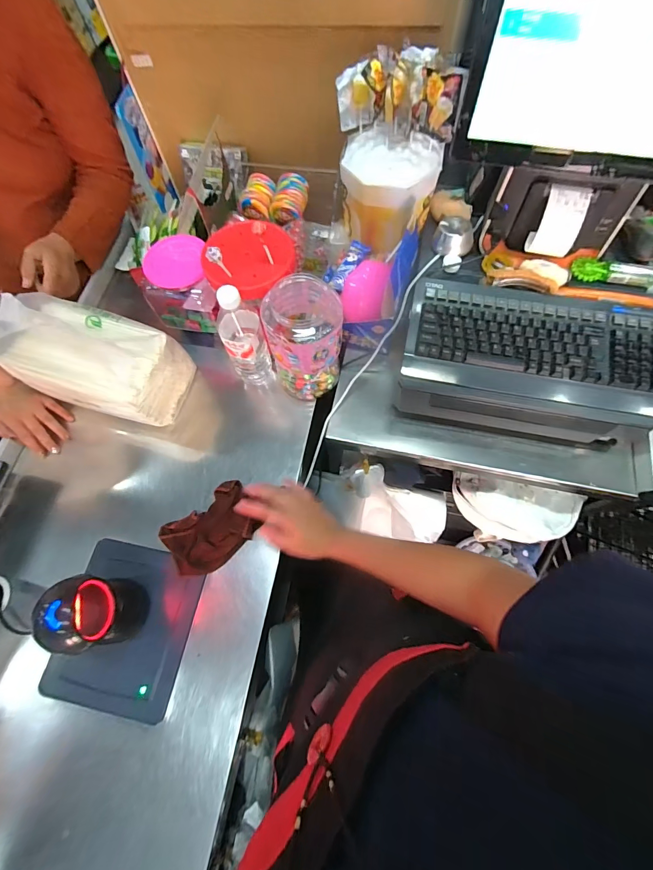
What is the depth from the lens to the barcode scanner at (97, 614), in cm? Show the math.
Edge pixels: (32, 614), (148, 614)
Actual size parallel to the image plane ≈ 16.3 cm
Apparent size = 148 − 32 = 116 px
Focal length ≈ 380 px
Depth = focal length × actual size / apparent size = 380 × 16.3 / 116 = 53.4 cm
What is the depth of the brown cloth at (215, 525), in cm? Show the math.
Edge pixels: (163, 545), (243, 487)
Actual size parallel to the image plane ≈ 16.2 cm
Apparent size = √((243 − 163)² + (545 − 487)²) = 99 px
Depth = focal length × actual size / apparent size = 380 × 16.2 / 99 = 62.2 cm
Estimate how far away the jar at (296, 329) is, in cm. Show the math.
Edge pixels: (290, 275), (324, 394)
Actual size parallel to the image plane ≈ 21.2 cm
Apparent size = √((324 − 290)² + (394 − 275)²) = 124 px
Depth = focal length × actual size / apparent size = 380 × 21.2 / 124 = 65.0 cm
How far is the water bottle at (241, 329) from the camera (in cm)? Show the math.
Edge pixels: (226, 285), (255, 384)
Actual size parallel to the image plane ≈ 17.8 cm
Apparent size = √((255 − 226)² + (384 − 285)²) = 103 px
Depth = focal length × actual size / apparent size = 380 × 17.8 / 103 = 65.7 cm
